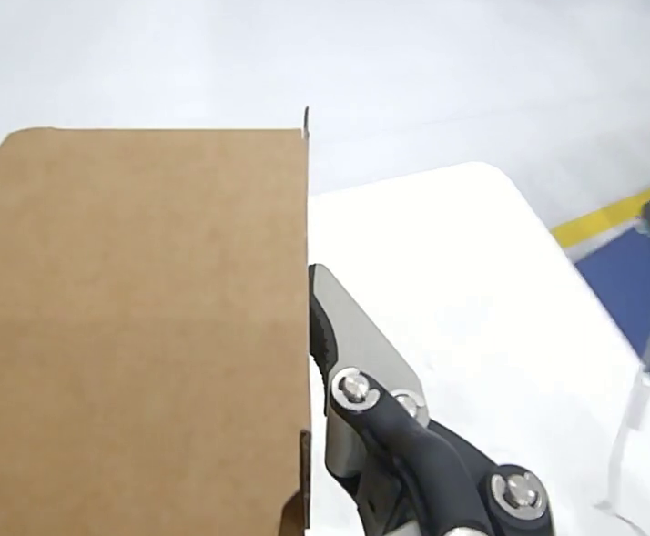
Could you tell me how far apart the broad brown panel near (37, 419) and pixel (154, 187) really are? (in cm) 5.7 centimeters
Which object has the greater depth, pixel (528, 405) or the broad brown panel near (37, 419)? pixel (528, 405)
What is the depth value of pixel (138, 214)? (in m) 0.092 meters
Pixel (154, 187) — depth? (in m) 0.100 meters
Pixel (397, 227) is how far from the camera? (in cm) 53.6 centimeters
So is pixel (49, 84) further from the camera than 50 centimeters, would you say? yes
